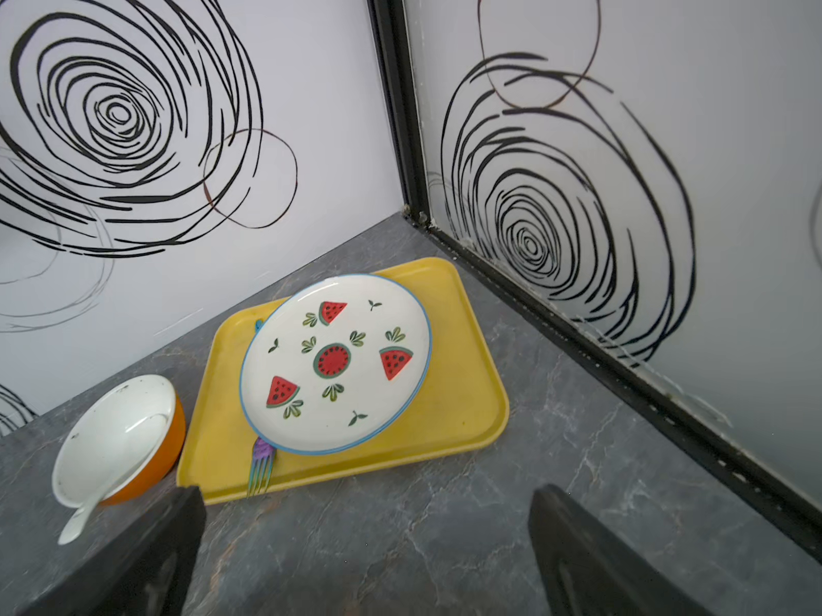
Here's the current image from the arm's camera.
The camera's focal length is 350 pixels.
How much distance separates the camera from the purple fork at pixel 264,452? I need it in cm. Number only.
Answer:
32.2
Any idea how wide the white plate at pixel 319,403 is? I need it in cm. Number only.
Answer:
20.0
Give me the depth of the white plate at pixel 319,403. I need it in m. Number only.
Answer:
0.334
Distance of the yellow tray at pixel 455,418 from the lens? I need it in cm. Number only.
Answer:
29.7
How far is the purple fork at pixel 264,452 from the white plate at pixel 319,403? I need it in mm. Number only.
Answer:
65
